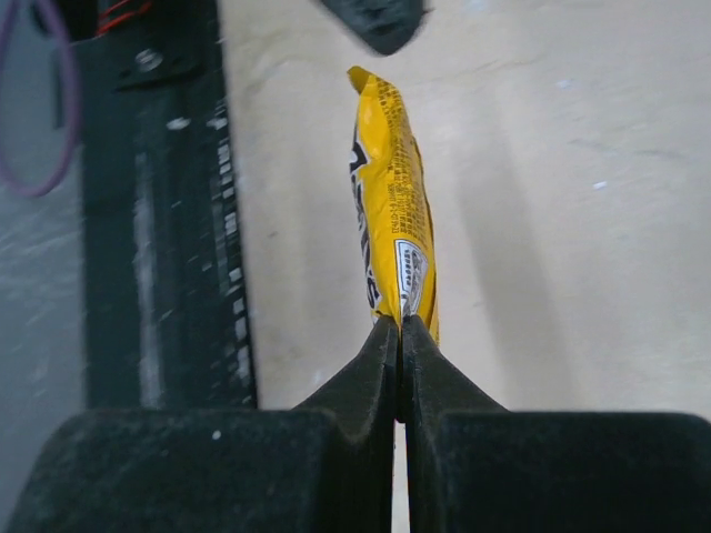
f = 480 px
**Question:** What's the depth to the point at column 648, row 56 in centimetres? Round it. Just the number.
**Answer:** 29

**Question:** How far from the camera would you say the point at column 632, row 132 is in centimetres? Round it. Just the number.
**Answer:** 28

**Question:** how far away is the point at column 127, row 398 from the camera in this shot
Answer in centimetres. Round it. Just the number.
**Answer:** 32

